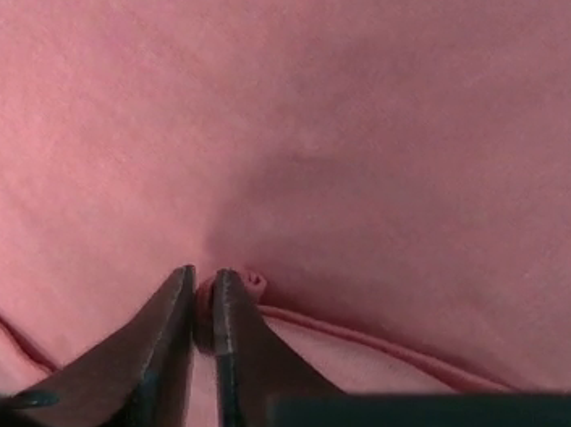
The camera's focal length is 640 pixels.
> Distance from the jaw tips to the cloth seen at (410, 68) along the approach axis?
0.016 meters
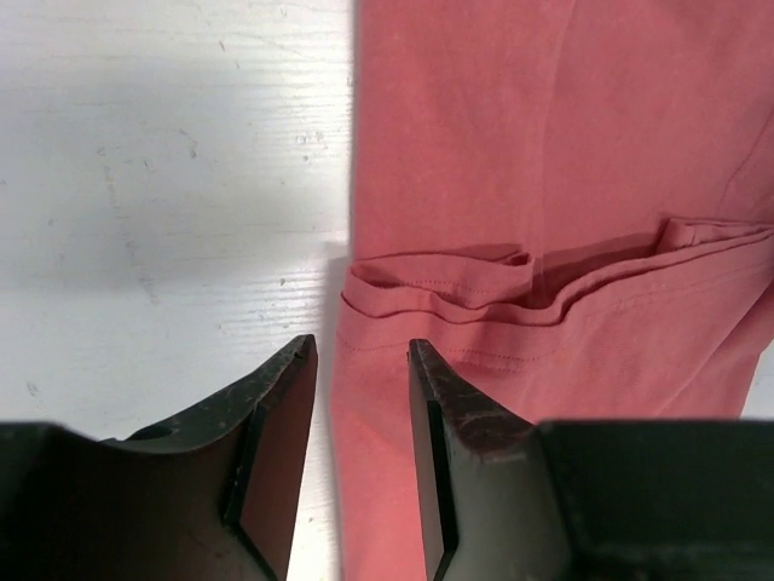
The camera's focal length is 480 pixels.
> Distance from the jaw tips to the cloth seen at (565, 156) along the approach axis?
0.111 meters
